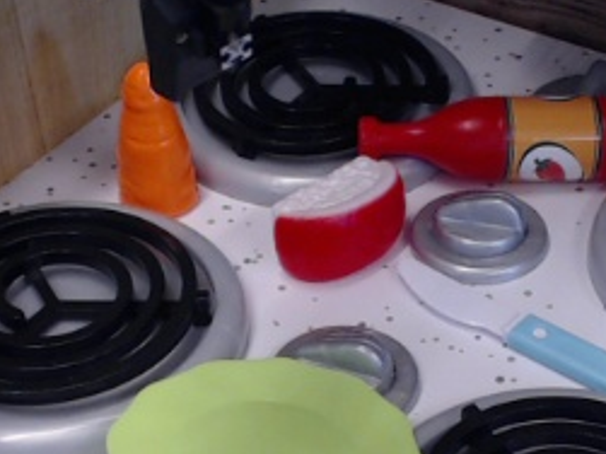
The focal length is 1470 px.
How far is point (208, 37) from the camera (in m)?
0.420
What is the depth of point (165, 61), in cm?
43.7
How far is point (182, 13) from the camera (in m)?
0.416
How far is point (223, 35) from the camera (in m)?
0.417
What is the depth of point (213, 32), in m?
0.420
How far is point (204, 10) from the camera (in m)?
0.415
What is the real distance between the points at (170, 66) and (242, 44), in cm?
2.7
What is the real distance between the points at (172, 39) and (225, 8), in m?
0.025
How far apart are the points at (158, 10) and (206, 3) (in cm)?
2.3
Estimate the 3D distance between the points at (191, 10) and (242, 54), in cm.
1.9
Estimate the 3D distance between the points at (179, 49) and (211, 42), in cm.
1.0
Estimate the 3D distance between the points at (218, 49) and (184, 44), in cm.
1.2
